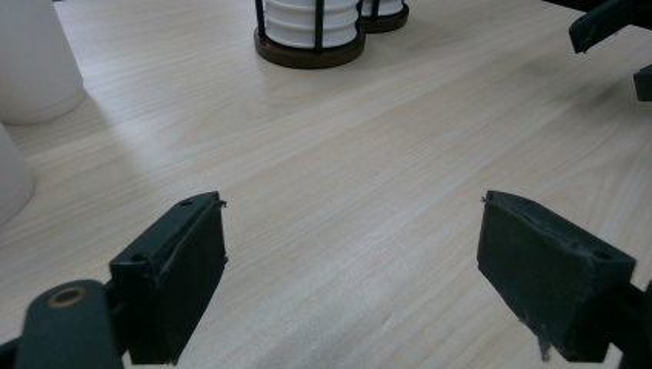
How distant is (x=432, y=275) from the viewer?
154 millimetres

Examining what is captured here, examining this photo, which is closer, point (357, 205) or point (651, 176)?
point (357, 205)

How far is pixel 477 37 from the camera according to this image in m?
0.355

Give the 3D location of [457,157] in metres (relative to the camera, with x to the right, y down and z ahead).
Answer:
(0.085, -0.018, 0.216)

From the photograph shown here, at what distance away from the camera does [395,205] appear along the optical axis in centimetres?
18.5

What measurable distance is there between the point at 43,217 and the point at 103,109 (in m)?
0.102

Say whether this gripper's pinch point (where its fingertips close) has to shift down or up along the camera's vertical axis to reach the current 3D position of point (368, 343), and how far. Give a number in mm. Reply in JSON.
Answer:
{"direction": "down", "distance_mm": 56}

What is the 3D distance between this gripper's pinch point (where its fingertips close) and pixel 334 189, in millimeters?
79

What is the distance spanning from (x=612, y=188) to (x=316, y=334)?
0.198 metres

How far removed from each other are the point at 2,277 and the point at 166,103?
147 mm

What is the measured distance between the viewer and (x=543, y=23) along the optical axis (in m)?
0.391

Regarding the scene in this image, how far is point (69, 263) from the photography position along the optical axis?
15.4 centimetres

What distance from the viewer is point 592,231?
0.175 m

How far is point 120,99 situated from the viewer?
0.831 ft

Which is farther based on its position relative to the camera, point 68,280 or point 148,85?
point 148,85

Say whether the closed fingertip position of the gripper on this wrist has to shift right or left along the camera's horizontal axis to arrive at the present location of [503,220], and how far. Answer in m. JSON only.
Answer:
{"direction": "right", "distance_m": 0.036}

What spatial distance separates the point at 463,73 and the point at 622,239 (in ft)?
0.601

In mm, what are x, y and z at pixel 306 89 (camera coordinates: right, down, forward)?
(-16, -77, 270)

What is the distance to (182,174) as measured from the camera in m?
0.197

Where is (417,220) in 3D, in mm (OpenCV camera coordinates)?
(49, 19, 178)

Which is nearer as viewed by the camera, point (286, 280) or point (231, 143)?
point (286, 280)

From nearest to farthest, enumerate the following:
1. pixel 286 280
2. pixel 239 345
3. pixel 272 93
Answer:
pixel 239 345 → pixel 286 280 → pixel 272 93

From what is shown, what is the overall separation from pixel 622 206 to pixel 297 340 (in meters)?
0.196

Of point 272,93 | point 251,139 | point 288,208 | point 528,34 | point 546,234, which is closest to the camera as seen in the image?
point 546,234

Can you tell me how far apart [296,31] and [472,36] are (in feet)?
0.665

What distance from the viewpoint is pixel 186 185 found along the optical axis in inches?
7.53

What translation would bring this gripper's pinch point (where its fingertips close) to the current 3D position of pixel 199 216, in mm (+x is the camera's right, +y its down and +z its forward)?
(-41, 0, -31)
